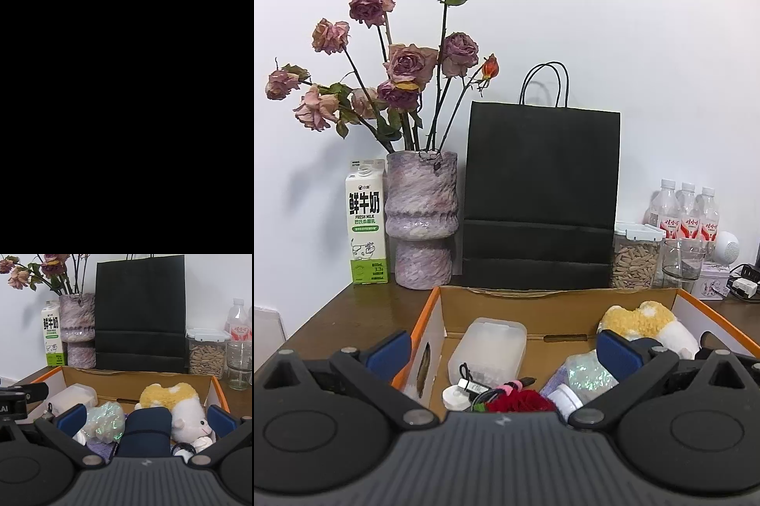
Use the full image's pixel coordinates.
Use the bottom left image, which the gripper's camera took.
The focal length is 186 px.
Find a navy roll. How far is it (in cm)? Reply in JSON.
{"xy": [147, 427], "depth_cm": 24.3}
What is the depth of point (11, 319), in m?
0.740
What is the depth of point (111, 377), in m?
0.375
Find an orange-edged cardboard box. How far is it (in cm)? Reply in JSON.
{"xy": [136, 382], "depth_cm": 36.8}
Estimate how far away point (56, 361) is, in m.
0.608
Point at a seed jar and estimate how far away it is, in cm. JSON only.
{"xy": [207, 354], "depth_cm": 47.0}
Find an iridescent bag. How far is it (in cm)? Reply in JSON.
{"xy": [104, 421], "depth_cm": 23.4}
